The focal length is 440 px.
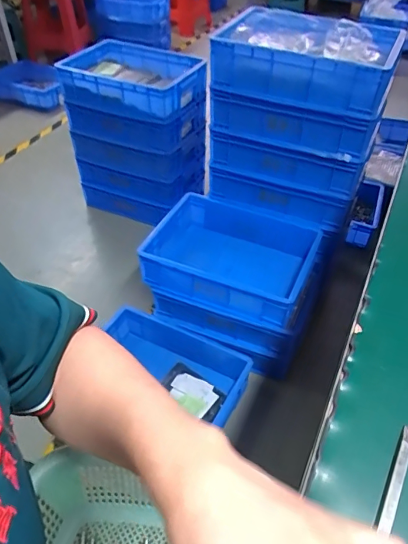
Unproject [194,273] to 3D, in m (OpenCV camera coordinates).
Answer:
(-0.022, 0.004, 1.057)

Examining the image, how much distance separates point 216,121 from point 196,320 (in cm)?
51.5

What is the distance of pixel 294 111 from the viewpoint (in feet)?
3.43

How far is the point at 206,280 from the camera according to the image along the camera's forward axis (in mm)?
1057

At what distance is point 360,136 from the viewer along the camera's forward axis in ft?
3.35

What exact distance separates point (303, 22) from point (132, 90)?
516mm

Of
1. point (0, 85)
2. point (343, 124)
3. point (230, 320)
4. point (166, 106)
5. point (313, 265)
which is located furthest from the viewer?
point (0, 85)

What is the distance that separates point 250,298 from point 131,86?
0.75m

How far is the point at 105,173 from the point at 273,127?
0.76 metres

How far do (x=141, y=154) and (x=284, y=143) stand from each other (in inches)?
23.91

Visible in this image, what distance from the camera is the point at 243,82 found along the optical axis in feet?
3.49

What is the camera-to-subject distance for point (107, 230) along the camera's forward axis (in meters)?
1.85

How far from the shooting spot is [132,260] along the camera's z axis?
1.92m

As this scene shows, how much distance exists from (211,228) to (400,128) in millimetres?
1304

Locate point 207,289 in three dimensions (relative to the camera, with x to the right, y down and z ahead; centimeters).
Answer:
(1.0, 4.4, 108.3)

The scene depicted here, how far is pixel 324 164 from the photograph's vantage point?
108.5cm

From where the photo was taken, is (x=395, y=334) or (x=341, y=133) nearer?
(x=395, y=334)

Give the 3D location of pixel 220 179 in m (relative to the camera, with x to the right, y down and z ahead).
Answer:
(0.048, -0.254, 1.250)

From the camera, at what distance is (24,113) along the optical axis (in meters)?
2.34

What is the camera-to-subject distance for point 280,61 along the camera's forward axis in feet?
3.26

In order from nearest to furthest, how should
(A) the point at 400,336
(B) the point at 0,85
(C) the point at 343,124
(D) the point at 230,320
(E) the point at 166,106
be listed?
(A) the point at 400,336
(C) the point at 343,124
(D) the point at 230,320
(E) the point at 166,106
(B) the point at 0,85

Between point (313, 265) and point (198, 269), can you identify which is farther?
point (313, 265)

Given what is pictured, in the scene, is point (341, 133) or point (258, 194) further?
point (258, 194)
